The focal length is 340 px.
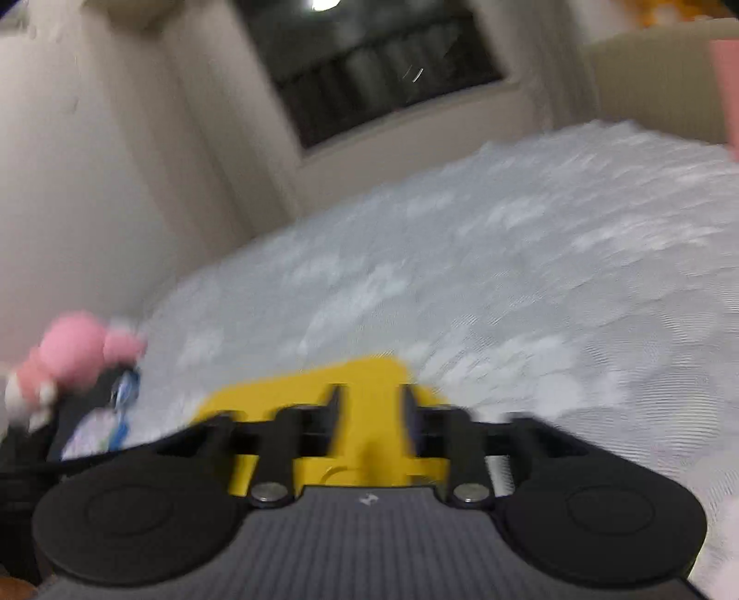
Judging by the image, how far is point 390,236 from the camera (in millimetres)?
641

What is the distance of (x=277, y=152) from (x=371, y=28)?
3.269 feet

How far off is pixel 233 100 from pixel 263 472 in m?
2.238

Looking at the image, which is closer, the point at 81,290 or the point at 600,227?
the point at 600,227

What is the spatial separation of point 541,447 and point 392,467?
0.320 ft

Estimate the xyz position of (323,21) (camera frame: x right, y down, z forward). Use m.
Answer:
(-0.278, -1.783, 1.547)

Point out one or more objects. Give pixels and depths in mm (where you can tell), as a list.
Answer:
- yellow tray (295, 393): 239 mm
- pink plush (78, 355)

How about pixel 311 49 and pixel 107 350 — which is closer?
pixel 107 350

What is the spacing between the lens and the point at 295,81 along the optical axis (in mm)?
1744

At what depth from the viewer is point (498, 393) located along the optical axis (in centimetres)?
24.4

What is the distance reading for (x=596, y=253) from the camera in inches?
12.91

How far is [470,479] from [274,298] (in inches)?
23.08

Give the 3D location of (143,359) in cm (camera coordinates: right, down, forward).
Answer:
(-52.1, 11.3, 67.1)

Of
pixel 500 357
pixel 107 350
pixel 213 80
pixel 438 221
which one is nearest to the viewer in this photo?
pixel 500 357

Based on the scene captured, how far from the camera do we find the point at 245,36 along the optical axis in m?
1.540

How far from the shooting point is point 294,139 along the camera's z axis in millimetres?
1883

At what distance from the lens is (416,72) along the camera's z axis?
171.6 cm

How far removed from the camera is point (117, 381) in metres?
0.516
